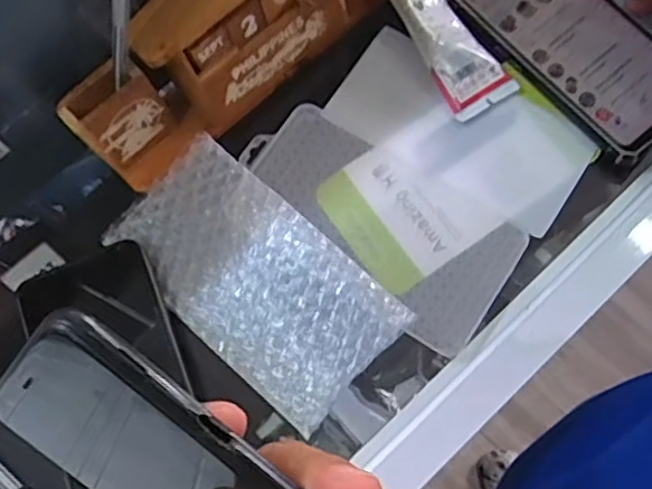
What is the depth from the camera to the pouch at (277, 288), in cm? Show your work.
Edge pixels: (155, 186), (357, 376)
True size parallel to the image plane ≈ 16.1 cm
Apparent size = √((357 − 155)² + (376 − 186)²) = 277 px
Focal length ≈ 680 px
Depth = focal length × true size / apparent size = 680 × 16.1 / 277 = 39.5 cm
